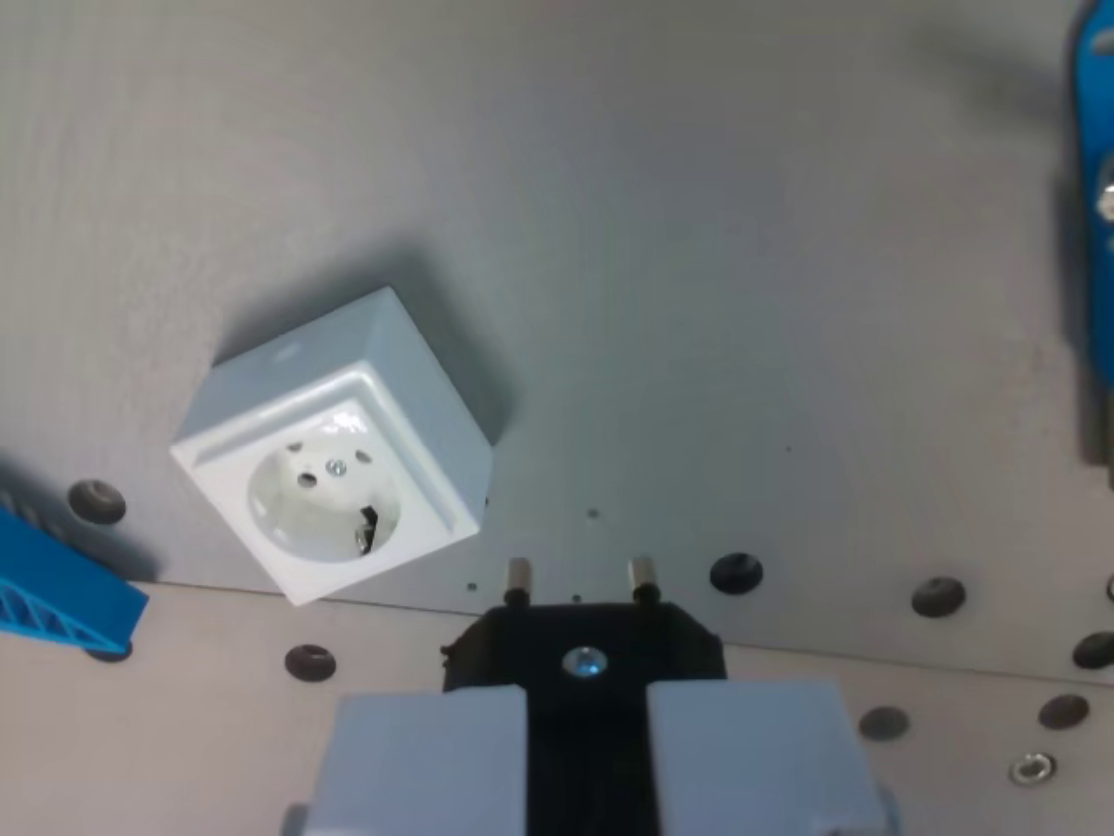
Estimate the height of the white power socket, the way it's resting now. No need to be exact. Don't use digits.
Five centimetres.

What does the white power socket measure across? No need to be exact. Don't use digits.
Seven centimetres.

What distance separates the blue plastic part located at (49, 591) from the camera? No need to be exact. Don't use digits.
Thirty-two centimetres.

